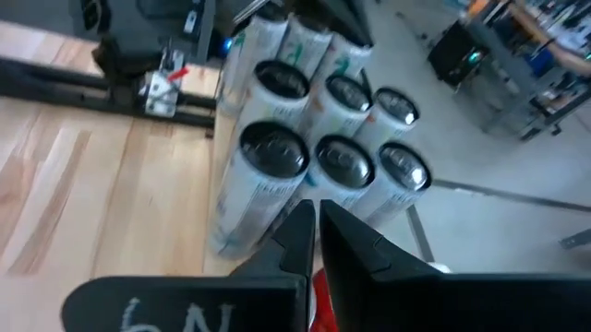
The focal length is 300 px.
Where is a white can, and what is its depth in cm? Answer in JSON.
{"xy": [308, 36], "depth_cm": 34.6}
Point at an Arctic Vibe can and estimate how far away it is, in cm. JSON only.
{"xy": [401, 183], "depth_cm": 24.4}
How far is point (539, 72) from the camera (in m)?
2.727
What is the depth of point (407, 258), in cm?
6.5
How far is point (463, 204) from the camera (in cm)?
208.7
